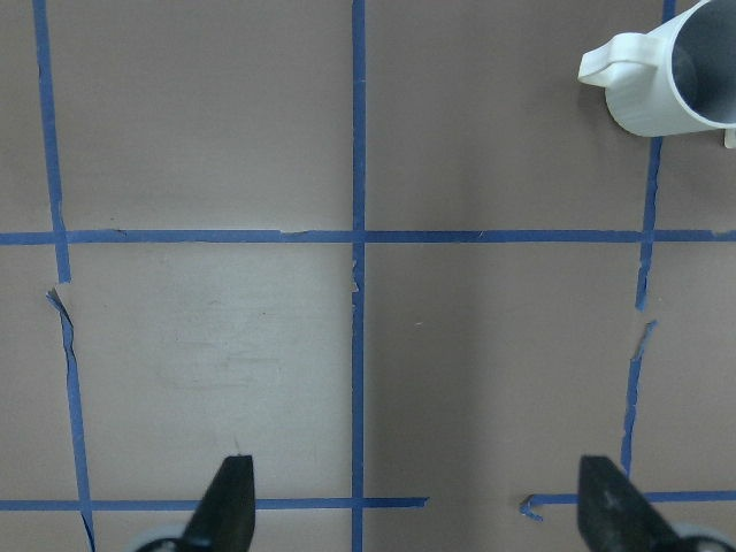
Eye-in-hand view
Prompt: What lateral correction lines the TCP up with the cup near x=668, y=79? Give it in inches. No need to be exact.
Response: right 7

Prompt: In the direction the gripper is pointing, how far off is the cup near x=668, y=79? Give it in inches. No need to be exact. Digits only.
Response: 7

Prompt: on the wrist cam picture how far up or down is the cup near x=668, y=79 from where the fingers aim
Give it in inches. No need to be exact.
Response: up 6

